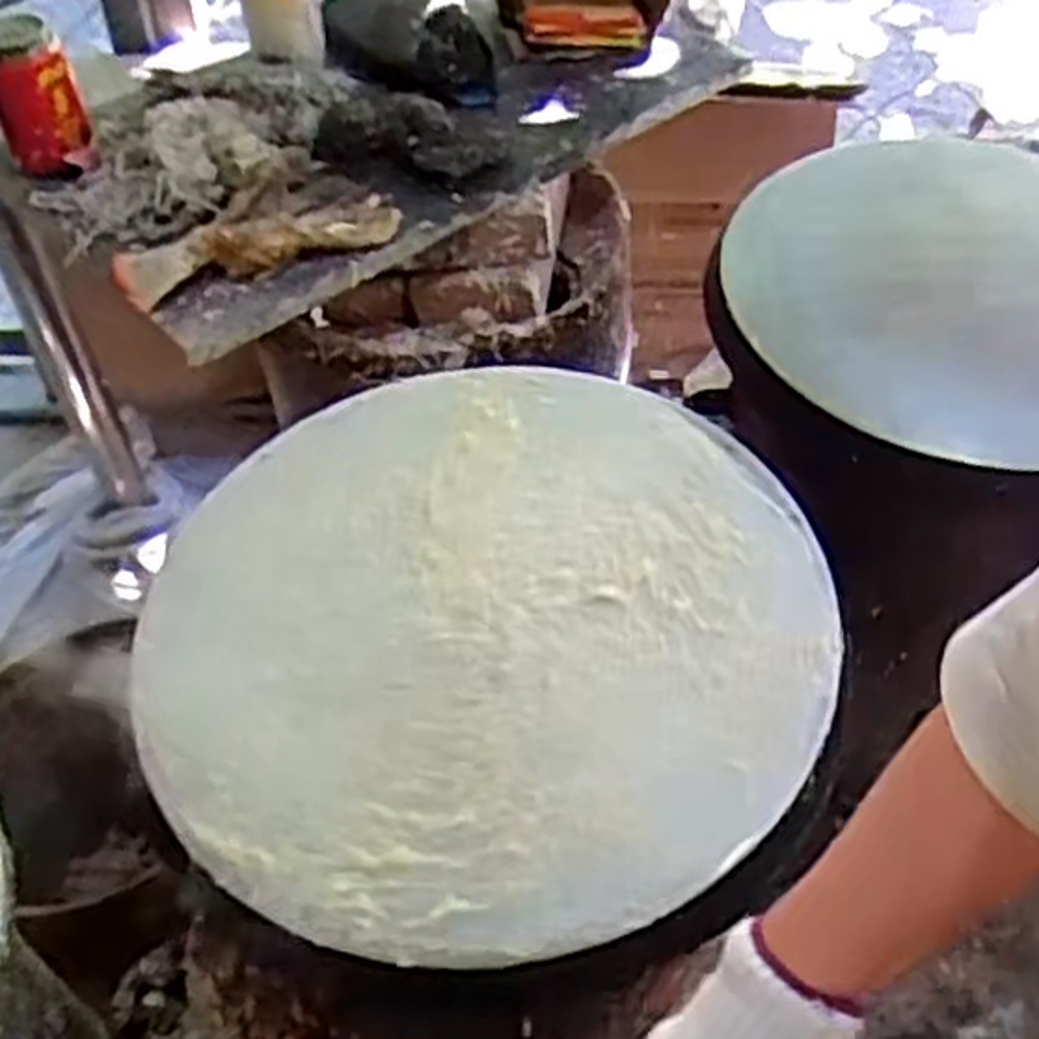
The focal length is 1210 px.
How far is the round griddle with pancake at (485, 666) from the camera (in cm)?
69.8
